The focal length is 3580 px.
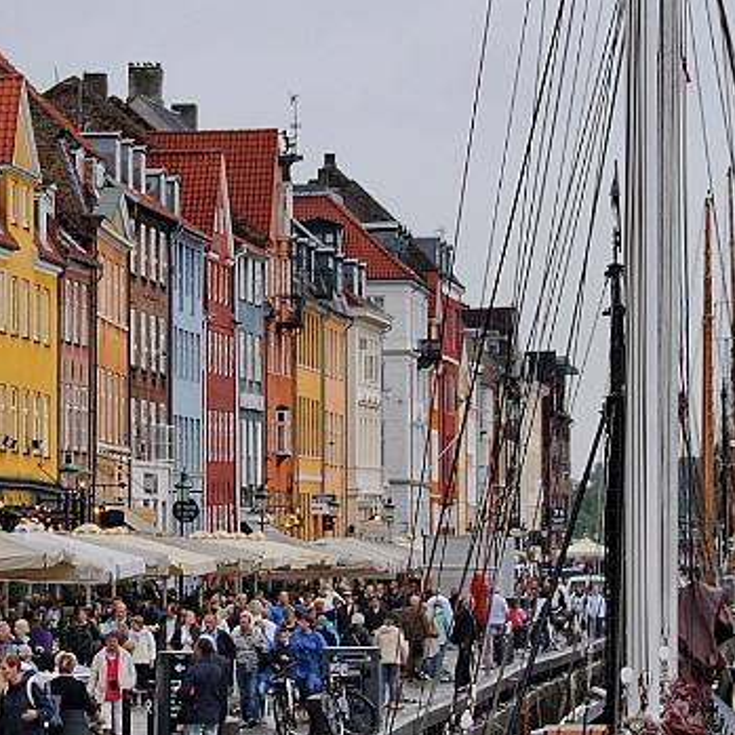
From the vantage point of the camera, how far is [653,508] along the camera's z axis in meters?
30.8

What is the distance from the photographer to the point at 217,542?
243ft

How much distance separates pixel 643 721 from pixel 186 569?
114 ft

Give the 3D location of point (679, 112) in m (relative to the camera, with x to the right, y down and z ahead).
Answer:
(2.71, -2.22, 31.37)

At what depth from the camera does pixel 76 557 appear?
51.3 metres

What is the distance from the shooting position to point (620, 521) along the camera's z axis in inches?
1268

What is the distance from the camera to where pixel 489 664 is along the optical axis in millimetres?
76234

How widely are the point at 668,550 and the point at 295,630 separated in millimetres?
24816

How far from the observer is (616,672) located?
32.0m

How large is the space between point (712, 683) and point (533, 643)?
2528mm

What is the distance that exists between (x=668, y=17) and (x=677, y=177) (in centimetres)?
142

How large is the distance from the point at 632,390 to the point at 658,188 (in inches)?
69.5

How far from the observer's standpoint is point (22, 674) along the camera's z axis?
33935 millimetres

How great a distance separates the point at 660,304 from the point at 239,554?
41.9 m

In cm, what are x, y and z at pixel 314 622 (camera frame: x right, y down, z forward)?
(-88, 428, 6021)

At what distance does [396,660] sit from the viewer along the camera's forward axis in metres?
55.0

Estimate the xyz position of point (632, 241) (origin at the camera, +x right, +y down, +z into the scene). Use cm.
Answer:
(229, -109, 3108)

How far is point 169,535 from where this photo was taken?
2760 inches
